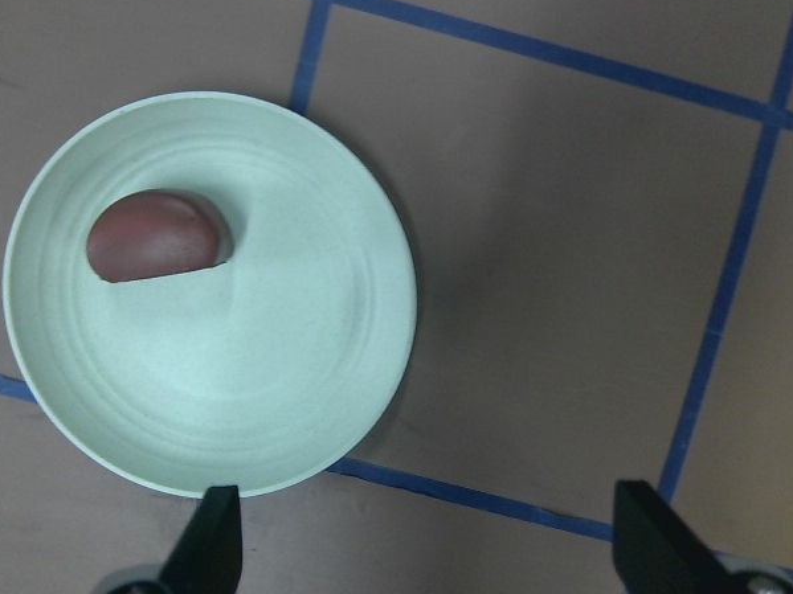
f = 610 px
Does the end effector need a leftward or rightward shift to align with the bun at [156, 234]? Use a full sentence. In this image, the bun at [156, 234] sits on the gripper's left.
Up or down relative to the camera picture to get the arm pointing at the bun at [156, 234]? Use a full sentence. In the camera picture, the jaws need to travel toward the bun at [156, 234] by going up.
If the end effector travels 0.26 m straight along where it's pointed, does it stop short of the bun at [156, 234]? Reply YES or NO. NO
